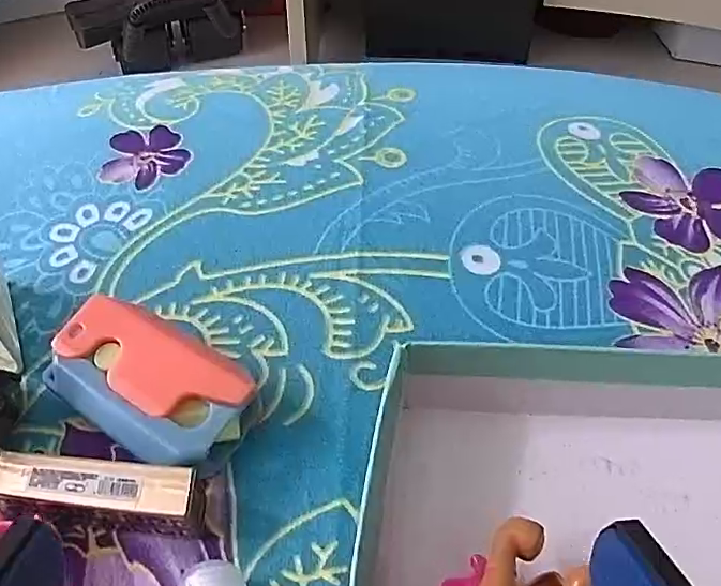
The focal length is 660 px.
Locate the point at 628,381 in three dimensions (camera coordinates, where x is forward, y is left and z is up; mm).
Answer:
(192, -84, -27)

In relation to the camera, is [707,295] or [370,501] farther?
[707,295]

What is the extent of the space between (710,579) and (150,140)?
294 mm

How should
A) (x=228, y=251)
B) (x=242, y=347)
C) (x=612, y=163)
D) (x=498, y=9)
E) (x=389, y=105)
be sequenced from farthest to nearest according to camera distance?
(x=498, y=9), (x=389, y=105), (x=612, y=163), (x=228, y=251), (x=242, y=347)

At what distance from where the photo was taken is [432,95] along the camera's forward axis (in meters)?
0.321

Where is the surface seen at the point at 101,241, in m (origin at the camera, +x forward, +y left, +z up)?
(0.258, 0.107, 0.023)

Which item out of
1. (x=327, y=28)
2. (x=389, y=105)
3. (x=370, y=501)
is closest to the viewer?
(x=370, y=501)

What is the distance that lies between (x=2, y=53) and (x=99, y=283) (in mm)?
1483

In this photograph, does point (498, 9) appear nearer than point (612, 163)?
No

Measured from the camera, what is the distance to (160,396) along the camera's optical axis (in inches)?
7.61

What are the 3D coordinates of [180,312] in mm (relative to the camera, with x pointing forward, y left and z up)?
(236, 66, -7)

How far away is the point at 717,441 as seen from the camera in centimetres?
19.4

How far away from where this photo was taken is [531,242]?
10.02 inches

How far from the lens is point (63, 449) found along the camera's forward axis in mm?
200

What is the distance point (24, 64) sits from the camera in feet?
4.268

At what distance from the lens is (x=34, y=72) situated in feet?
4.170

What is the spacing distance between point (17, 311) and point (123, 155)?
94mm

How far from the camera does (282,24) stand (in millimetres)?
1308

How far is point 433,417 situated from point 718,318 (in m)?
0.125

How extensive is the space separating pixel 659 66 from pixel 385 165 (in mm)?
1249

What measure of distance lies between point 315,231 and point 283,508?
0.113 meters

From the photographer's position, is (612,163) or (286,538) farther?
(612,163)

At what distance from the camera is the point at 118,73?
1213 mm
